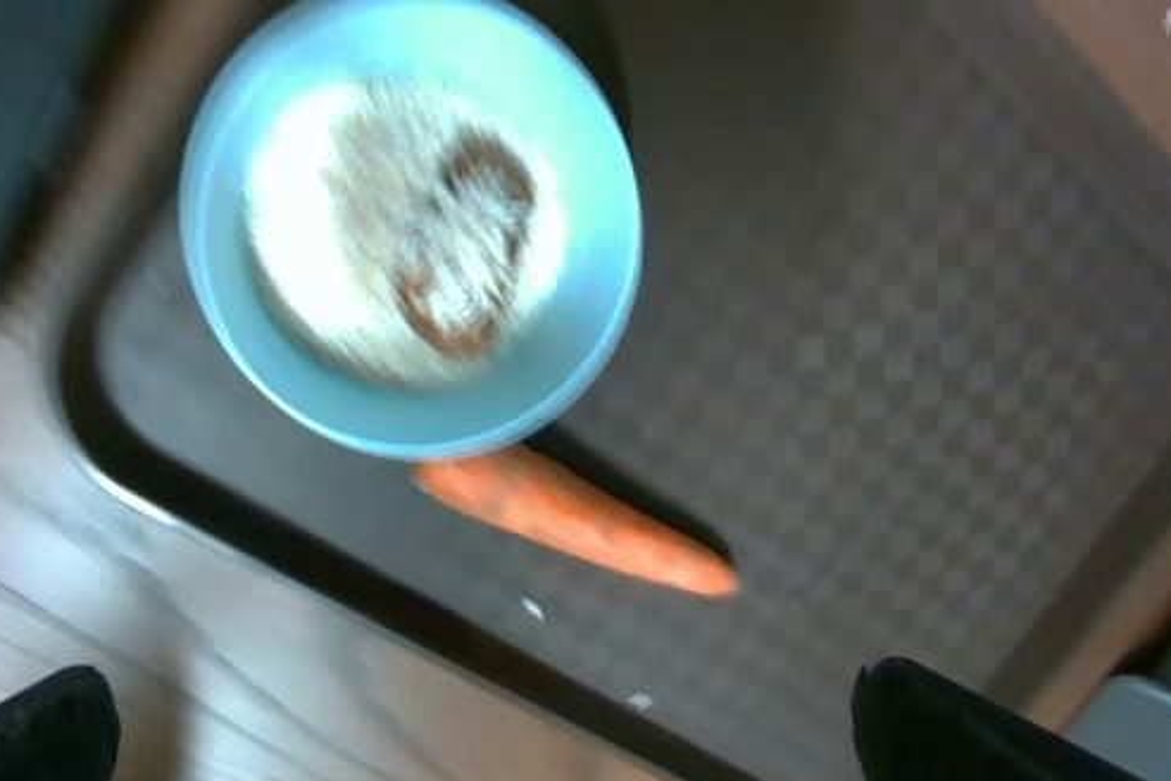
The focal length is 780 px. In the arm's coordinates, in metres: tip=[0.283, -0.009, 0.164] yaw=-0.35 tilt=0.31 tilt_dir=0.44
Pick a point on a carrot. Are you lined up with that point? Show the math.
Carrot: pixel (505, 486)
Spot straight below the gripper: (380, 441)
Offset right in the picture ≈ 0.041 m
Offset up in the picture ≈ -0.019 m
Picture right, in the arm's axes = (cos(yaw), sin(yaw)) = (cos(-0.35), sin(-0.35)) = (0.939, -0.343)
Picture up, in the arm's axes = (-sin(yaw), cos(yaw)) = (0.343, 0.939)
Move = offset right × picture right + offset up × picture up = 0.041 × (0.939, -0.343) + (-0.019) × (0.343, 0.939) = (0.032, -0.032) m
New position = tip + move = (0.283, -0.009) + (0.032, -0.032) = (0.315, -0.041) m
Length of the move = √(0.032² + (-0.032)²) = 0.045 m
Lined up (within 0.02 m)? 0.045 ≥ 0.02, so no
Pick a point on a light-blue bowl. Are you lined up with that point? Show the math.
Light-blue bowl: pixel (467, 44)
Spot straight below the gripper: (380, 441)
Offset right in the picture ≈ 0.028 m
Offset up in the picture ≈ 0.110 m
Picture right, in the arm's axes = (cos(yaw), sin(yaw)) = (cos(-0.35), sin(-0.35)) = (0.939, -0.343)
Picture up, in the arm's axes = (-sin(yaw), cos(yaw)) = (0.343, 0.939)
Move = offset right × picture right + offset up × picture up = 0.028 × (0.939, -0.343) + 0.110 × (0.343, 0.939) = (0.064, 0.094) m
New position = tip + move = (0.283, -0.009) + (0.064, 0.094) = (0.347, 0.085) m
Length of the move = √(0.064² + 0.094²) = 0.114 m
Lined up (within 0.02 m)? 0.114 ≥ 0.02, so no
